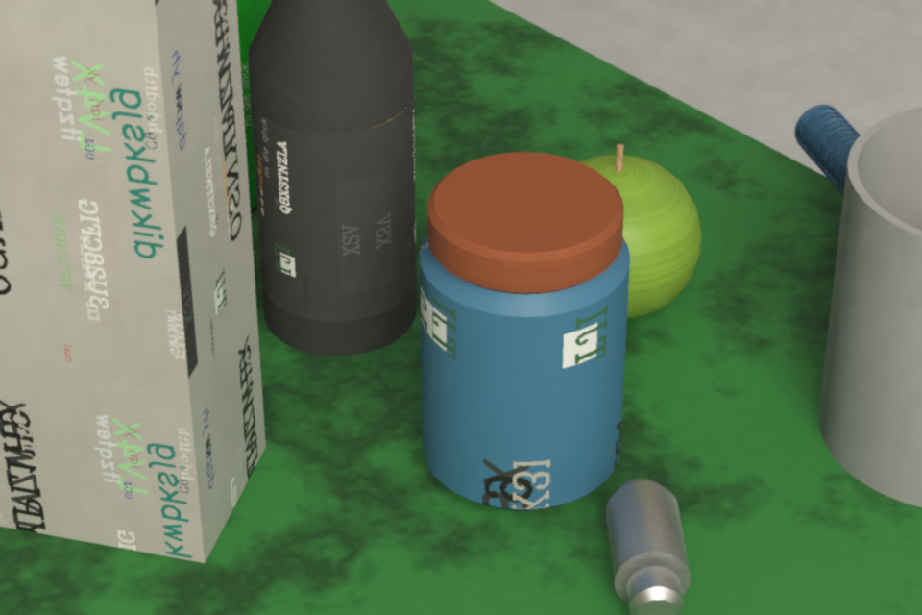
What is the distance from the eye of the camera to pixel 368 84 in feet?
2.420

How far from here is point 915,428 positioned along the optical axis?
0.715m

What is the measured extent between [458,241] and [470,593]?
0.358ft

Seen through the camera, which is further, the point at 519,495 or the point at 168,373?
the point at 519,495

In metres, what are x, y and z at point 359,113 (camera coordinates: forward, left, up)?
(0.742, 0.033, 0.063)

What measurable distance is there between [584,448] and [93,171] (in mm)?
182

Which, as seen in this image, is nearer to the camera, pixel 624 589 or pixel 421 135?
pixel 624 589

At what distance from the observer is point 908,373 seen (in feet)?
2.315

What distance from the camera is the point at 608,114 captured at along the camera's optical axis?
0.929m

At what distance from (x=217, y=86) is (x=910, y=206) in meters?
0.244

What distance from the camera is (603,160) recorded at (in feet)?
2.619

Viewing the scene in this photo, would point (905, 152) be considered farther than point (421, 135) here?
No

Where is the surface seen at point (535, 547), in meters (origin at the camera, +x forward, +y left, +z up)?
(0.716, -0.023, -0.075)

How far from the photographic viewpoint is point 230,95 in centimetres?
66.6

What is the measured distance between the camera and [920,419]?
0.712 metres

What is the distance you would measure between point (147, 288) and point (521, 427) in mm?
126

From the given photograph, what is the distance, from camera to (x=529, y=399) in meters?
0.696

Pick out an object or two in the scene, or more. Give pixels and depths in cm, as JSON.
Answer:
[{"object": "plug", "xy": [647, 548], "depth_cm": 68.1}]
